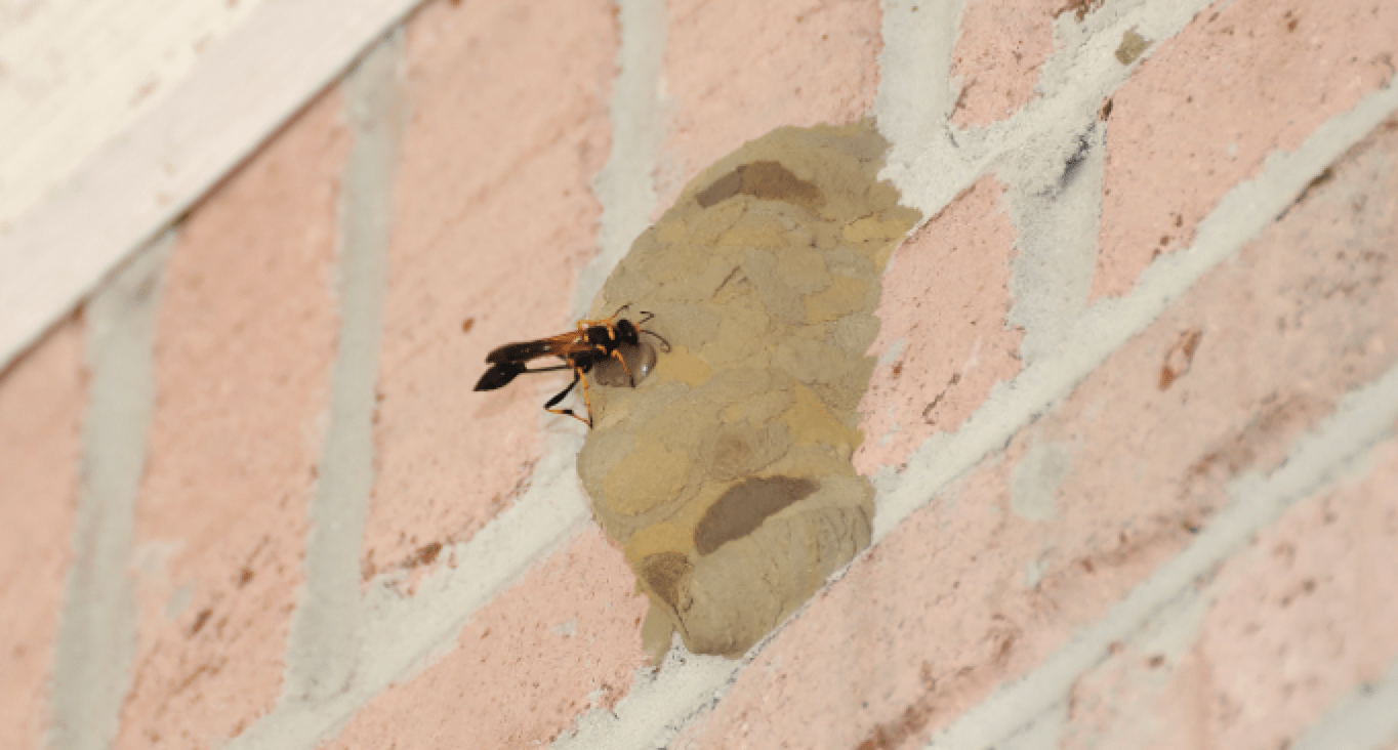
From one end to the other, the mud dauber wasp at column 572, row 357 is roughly 0.026 m.
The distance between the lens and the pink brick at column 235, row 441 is 0.198 m.
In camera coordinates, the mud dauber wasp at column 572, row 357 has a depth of 0.164 m.
